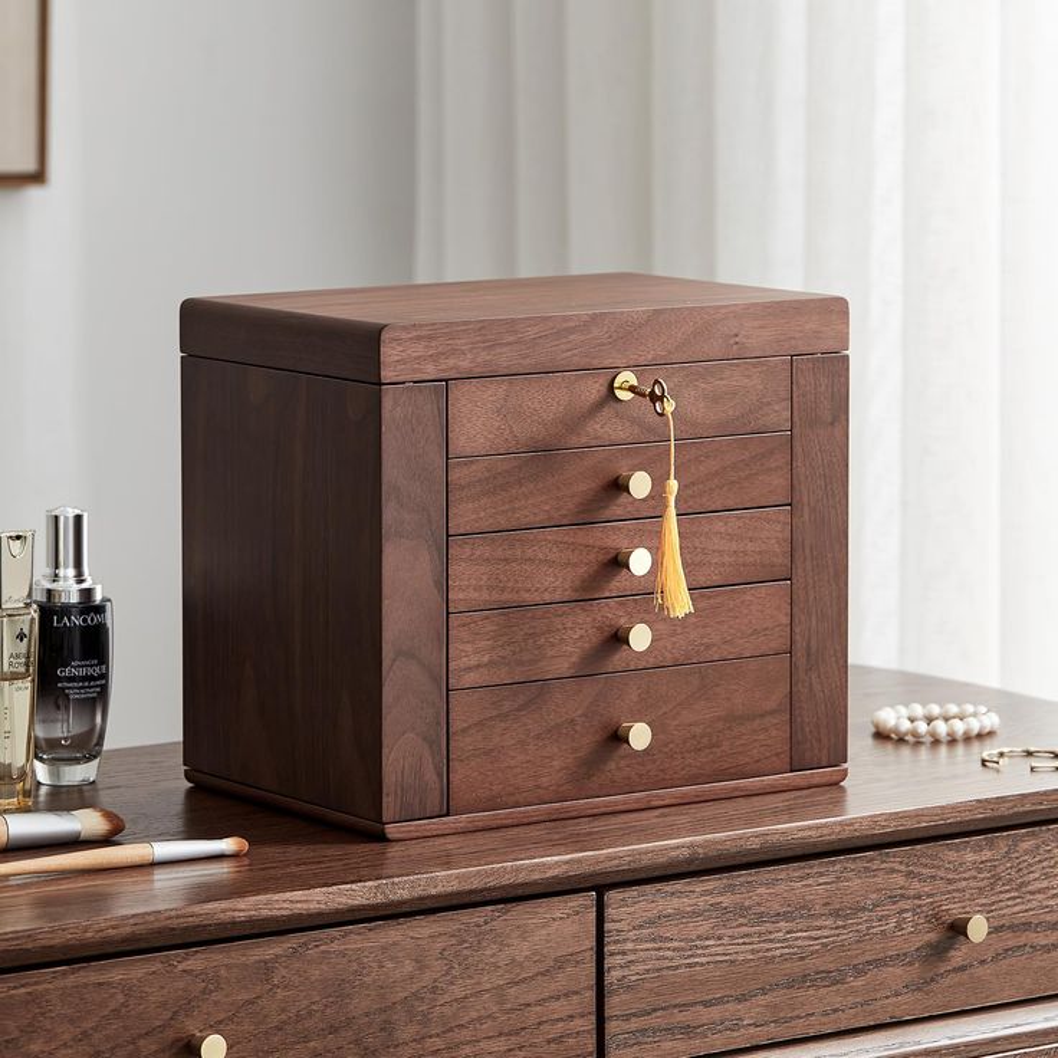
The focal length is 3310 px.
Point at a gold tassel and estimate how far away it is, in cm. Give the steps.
Location: (669, 542)
Opposite edges: (666, 398), (672, 614)
Span in the image = √((672 - 666)² + (614 - 398)²) = 216 px
Real span ≈ 10.6 cm
Distance = focal length · real span / span in the image = 3310 · 10.6 / 216 = 162.4 cm
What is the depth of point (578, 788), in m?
1.639
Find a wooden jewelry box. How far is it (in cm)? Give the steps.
Location: (509, 549)
Opposite edges: (187, 567), (843, 532)
Span in the image = √((843 - 187)² + (567 - 532)²) = 657 px
Real span ≈ 32.4 cm
Distance = focal length · real span / span in the image = 3310 · 32.4 / 657 = 163.2 cm
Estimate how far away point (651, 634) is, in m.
1.651
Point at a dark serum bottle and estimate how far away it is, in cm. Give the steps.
Location: (71, 657)
Opposite edges: (71, 508), (71, 784)
Span in the image = 784 - 508 = 276 px
Real span ≈ 13.7 cm
Distance = focal length · real span / span in the image = 3310 · 13.7 / 276 = 164.3 cm
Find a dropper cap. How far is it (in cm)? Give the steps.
Location: (66, 559)
Opposite edges: (66, 508), (66, 601)
Span in the image = 601 - 508 = 93 px
Real span ≈ 4.6 cm
Distance = focal length · real span / span in the image = 3310 · 4.6 / 93 = 163.7 cm
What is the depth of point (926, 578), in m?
2.309
